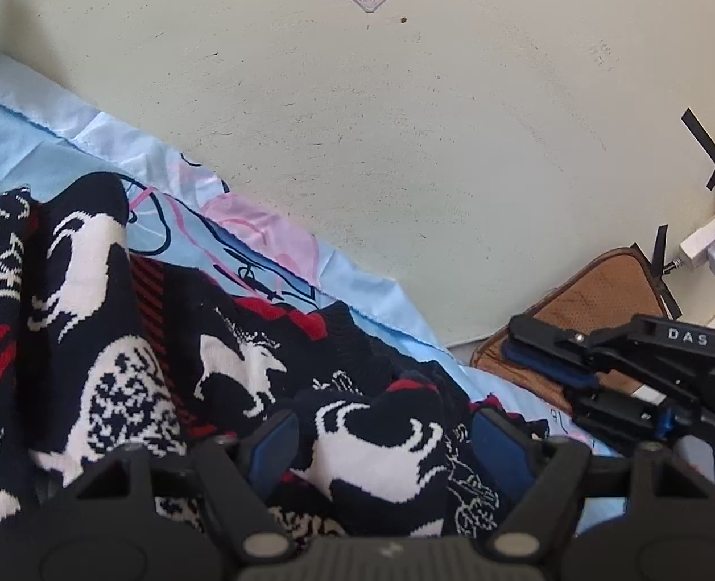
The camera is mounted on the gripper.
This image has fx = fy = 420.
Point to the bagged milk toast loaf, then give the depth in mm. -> I can't spot any bagged milk toast loaf.
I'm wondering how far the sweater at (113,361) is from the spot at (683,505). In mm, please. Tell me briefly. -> Somewhere around 163 millimetres.
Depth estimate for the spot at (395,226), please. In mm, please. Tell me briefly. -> Depth: 393 millimetres.
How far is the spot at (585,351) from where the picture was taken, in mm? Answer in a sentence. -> It's 190 millimetres away.
